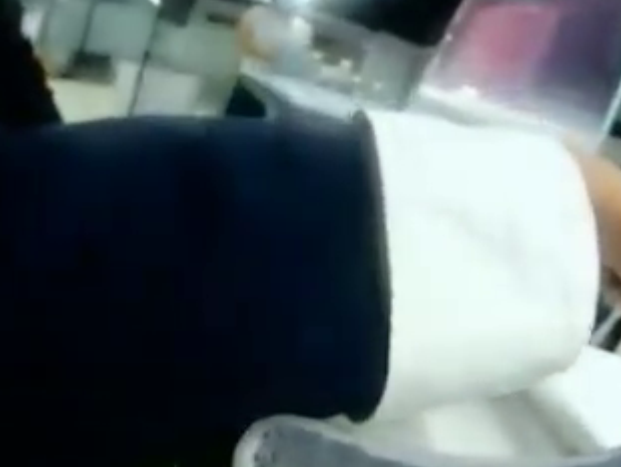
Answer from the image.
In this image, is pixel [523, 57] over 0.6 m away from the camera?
No
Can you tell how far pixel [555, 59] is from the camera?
0.356 m
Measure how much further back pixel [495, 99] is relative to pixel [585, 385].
0.086 m
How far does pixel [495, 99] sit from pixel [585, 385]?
0.311 m
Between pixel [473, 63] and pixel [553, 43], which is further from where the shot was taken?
Pixel [473, 63]
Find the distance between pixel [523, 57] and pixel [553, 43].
0.045 m
